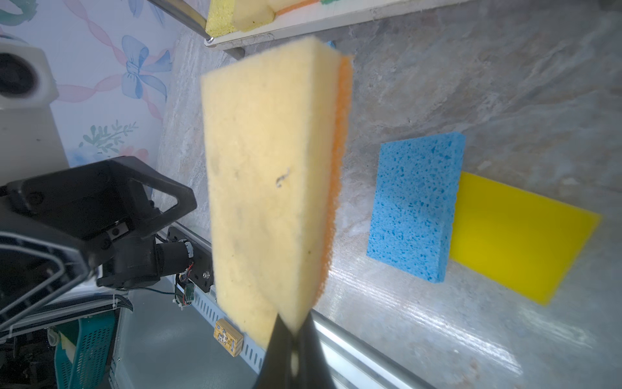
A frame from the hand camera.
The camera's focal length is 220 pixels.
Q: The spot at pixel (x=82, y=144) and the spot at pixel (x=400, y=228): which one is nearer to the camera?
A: The nearer one is the spot at pixel (x=400, y=228).
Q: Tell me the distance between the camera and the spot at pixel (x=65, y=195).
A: I'd say 0.150 m.
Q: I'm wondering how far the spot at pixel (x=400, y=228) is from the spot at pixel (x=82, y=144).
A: My estimate is 0.722 m.
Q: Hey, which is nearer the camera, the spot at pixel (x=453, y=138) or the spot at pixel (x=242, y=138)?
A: The spot at pixel (x=242, y=138), I think.
